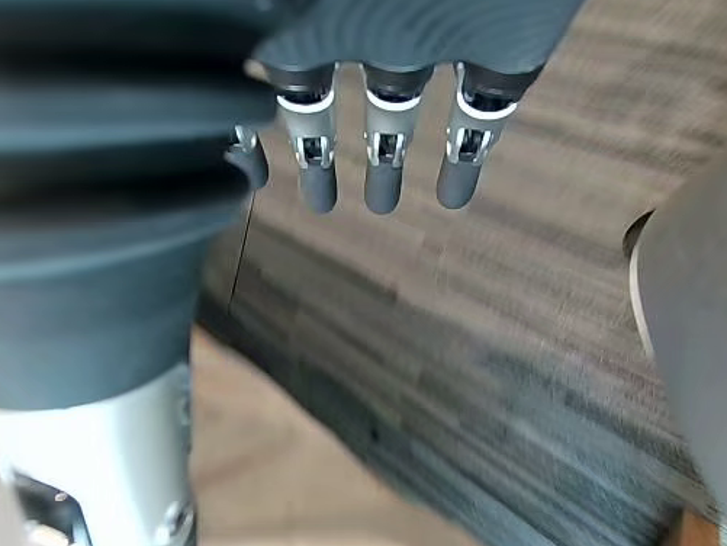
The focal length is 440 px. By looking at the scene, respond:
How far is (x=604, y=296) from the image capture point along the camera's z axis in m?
0.556

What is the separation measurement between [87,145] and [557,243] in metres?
0.605

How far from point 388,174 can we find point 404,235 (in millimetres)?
553

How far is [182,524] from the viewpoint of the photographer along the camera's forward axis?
0.077m

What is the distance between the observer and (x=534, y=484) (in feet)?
2.040

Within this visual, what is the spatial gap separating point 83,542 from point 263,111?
7.4 centimetres

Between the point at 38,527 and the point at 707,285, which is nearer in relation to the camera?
the point at 38,527

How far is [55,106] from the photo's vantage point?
1.71 inches

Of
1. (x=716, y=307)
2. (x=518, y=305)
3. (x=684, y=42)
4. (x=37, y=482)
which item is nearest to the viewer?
(x=37, y=482)

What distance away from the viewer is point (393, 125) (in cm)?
14.3

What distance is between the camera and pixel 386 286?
2.437 ft

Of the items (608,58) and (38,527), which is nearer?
(38,527)

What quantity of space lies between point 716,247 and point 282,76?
154 mm

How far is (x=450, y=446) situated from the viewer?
69.5 centimetres

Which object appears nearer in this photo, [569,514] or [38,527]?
[38,527]

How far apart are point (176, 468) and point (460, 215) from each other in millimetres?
621

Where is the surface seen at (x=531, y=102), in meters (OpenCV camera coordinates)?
(0.214, -0.216, 0.583)

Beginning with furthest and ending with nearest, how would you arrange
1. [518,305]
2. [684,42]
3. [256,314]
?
[256,314], [518,305], [684,42]

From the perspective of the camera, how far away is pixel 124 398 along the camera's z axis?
0.202 feet

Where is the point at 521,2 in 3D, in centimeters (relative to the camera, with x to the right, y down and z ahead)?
(2.3, -4.0, 6.8)

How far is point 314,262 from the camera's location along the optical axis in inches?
32.76

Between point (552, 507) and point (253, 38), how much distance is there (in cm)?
72.3

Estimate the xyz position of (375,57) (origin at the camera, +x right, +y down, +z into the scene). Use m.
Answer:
(0.002, -0.036, 0.077)
